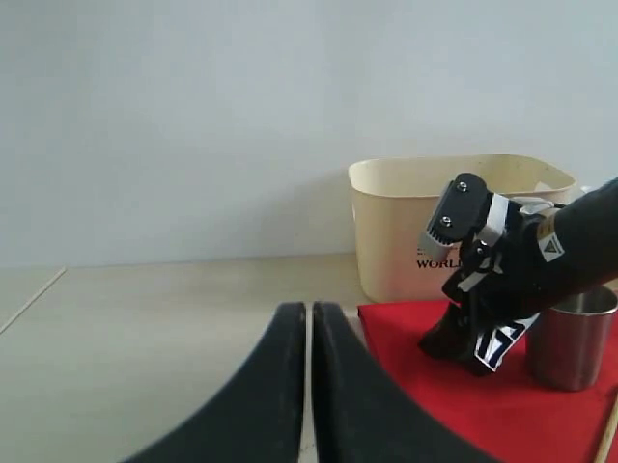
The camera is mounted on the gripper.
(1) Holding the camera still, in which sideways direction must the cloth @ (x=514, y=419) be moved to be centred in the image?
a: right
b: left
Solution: b: left
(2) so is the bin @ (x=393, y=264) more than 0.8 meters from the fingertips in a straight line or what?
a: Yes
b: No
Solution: b: No
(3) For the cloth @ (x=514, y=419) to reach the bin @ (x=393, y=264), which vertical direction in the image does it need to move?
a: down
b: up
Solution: b: up
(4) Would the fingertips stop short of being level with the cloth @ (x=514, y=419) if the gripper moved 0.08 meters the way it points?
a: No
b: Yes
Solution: b: Yes
